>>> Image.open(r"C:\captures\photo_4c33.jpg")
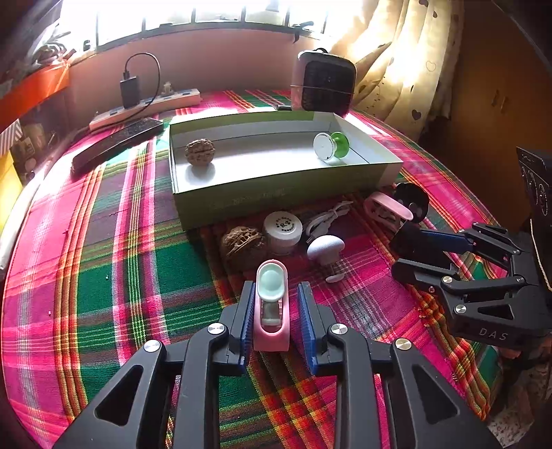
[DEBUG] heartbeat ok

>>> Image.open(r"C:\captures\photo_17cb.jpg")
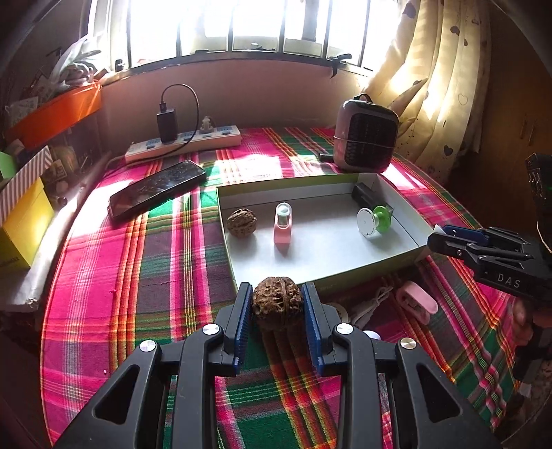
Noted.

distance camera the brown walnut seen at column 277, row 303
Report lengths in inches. 4.0in
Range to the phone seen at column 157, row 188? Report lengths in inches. 10.9in
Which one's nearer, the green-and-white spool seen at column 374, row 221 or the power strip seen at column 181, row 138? the green-and-white spool
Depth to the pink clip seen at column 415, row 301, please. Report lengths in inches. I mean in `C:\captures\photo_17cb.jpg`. 6.4in
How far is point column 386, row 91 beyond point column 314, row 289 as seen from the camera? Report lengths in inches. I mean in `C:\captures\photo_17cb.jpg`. 14.7in
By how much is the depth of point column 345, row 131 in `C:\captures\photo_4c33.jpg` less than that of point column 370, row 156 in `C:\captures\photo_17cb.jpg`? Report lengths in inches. 2.2in
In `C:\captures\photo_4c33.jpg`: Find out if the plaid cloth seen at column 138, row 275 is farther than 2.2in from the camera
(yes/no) yes
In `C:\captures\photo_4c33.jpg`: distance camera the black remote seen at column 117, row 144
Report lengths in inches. 8.6in
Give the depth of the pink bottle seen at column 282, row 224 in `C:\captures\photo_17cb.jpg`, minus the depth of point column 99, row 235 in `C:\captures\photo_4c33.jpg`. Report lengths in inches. 3.5in
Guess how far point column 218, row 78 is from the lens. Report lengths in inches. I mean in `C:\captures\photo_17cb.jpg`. 17.0in
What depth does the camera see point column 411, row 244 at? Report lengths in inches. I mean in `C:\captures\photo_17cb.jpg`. 9.5in
